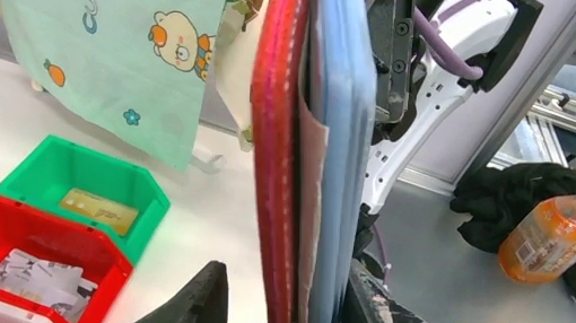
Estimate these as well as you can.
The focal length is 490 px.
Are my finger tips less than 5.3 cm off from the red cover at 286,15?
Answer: No
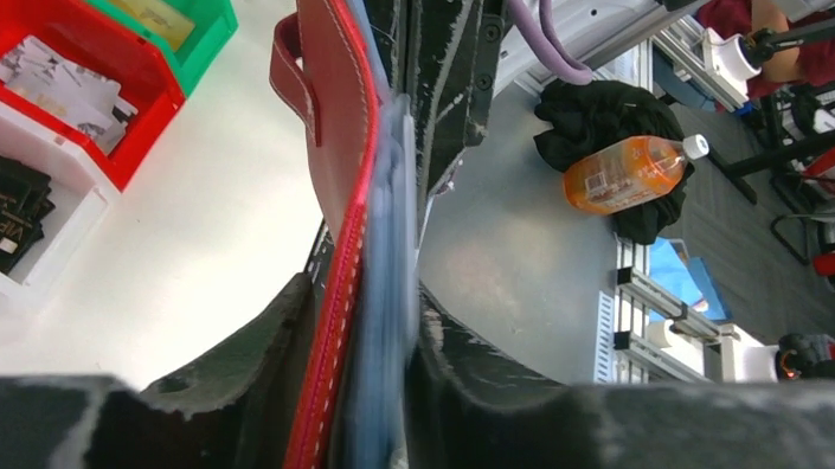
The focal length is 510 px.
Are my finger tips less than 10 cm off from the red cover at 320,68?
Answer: Yes
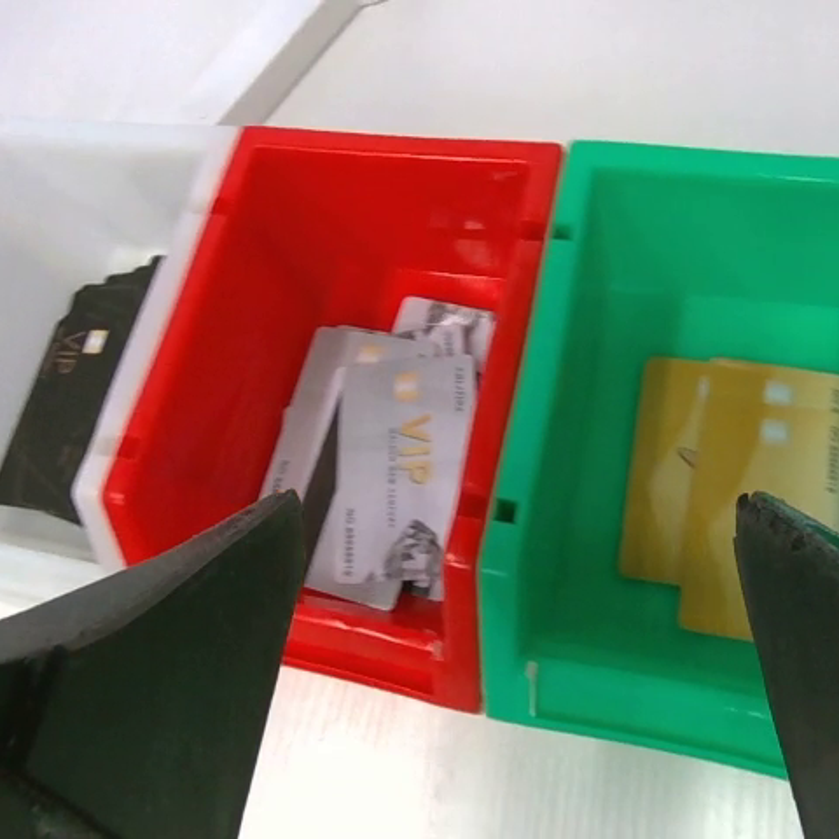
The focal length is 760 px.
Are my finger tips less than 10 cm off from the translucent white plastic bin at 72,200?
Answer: No
